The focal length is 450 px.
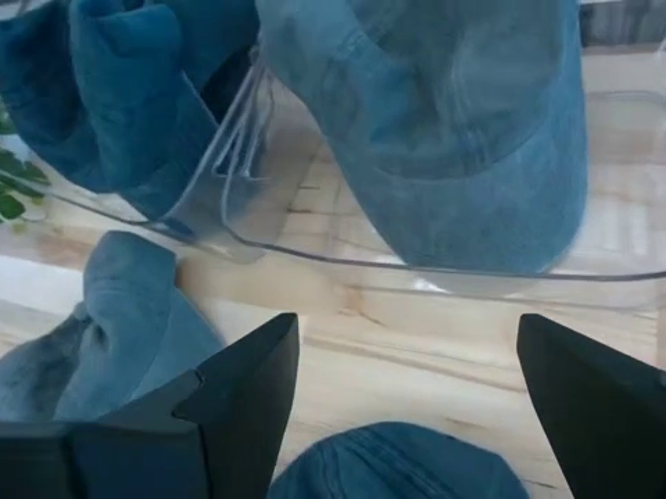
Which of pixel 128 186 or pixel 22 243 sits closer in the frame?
pixel 128 186

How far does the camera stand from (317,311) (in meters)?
0.332

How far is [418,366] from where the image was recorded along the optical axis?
0.950 feet

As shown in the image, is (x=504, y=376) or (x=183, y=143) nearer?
(x=504, y=376)

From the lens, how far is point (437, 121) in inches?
8.98

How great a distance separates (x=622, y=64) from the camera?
30.2 cm

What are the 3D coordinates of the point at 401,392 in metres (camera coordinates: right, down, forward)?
(0.045, 0.093, 0.288)

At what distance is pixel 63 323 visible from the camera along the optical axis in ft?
1.341

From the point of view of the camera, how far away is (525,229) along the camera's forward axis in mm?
255

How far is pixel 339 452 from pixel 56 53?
30.8 centimetres

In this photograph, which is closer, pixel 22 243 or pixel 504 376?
pixel 504 376

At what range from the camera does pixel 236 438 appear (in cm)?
7.0

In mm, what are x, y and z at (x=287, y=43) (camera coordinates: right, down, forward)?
(-19, -90, 199)

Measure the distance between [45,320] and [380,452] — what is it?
1.181 ft

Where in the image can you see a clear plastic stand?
(219, 180)

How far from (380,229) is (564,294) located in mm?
123

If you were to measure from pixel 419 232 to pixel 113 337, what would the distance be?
21.9 centimetres

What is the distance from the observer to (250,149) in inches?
11.52
